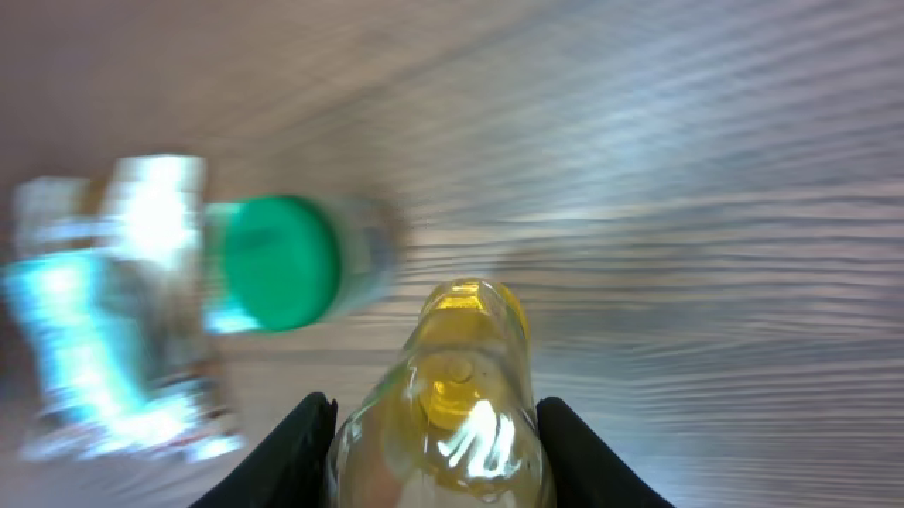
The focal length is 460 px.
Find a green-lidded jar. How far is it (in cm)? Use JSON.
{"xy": [300, 258], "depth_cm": 20.3}
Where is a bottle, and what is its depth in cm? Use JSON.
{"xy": [438, 446], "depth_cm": 7.5}
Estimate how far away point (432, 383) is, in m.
0.083
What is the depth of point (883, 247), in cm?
19.5
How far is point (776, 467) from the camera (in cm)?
21.6
